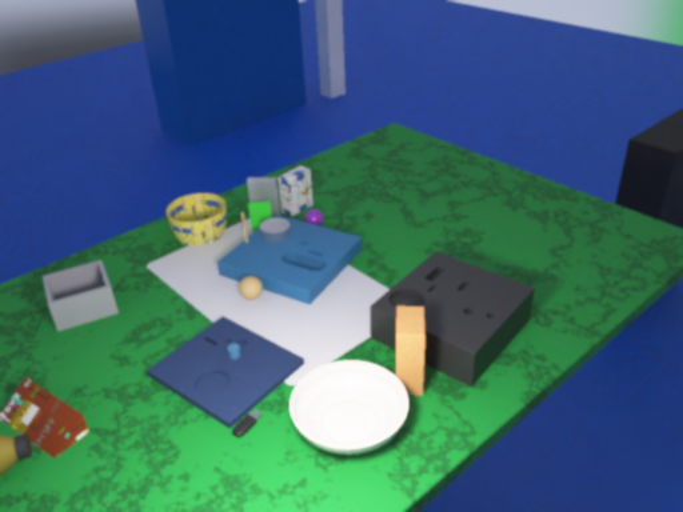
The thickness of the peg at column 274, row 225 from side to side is 5.4 centimetres.
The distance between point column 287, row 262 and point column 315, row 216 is 13.5 centimetres.
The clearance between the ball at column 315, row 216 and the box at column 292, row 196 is 4.4 centimetres.
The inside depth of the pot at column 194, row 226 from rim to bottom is 5.5 centimetres.
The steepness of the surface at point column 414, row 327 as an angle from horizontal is 0 degrees.
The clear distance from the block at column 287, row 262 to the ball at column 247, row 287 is 0.7 centimetres.
